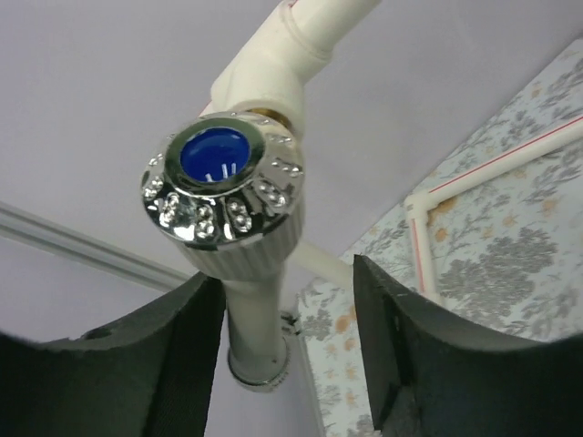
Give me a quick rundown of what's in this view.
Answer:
A white tap with a ridged, shiny silver knob is in front of the camera, attached to white pipework. Two dark gripper fingers reach in from the bottom of the frame. Behind them are a plain pale surface and a speckled stone-like surface with more white pipe along it.
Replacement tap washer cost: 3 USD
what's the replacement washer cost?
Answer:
3 USD
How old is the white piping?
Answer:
Can't tell the pipe's age from a photo.
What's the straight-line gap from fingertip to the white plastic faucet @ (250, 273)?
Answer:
Approximately 6.5 cm.
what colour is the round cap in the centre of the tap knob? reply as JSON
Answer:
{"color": "blue"}
